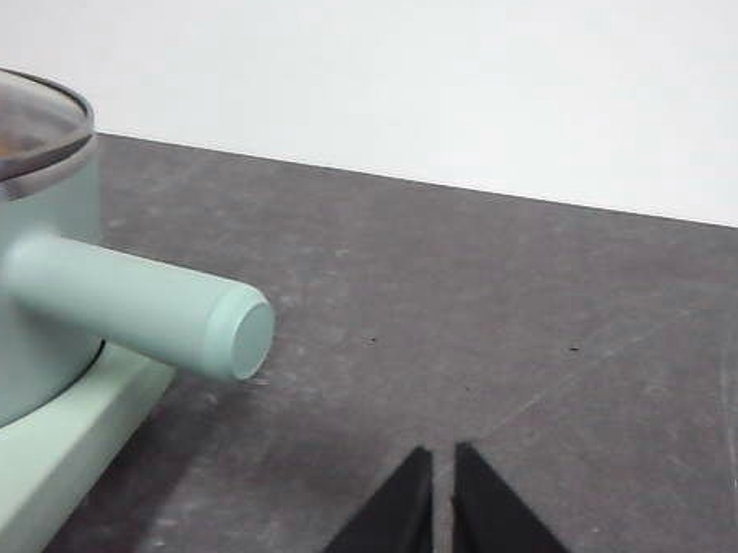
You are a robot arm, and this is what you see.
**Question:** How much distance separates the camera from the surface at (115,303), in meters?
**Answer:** 0.233 meters

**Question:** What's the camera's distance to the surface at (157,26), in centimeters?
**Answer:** 73.1 centimeters

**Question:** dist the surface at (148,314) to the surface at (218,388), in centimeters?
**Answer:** 17.3 centimeters

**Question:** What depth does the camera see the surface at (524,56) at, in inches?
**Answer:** 26.6 inches

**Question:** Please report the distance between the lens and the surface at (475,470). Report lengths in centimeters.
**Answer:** 10.8 centimeters

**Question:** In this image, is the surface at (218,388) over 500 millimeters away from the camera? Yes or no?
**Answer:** no

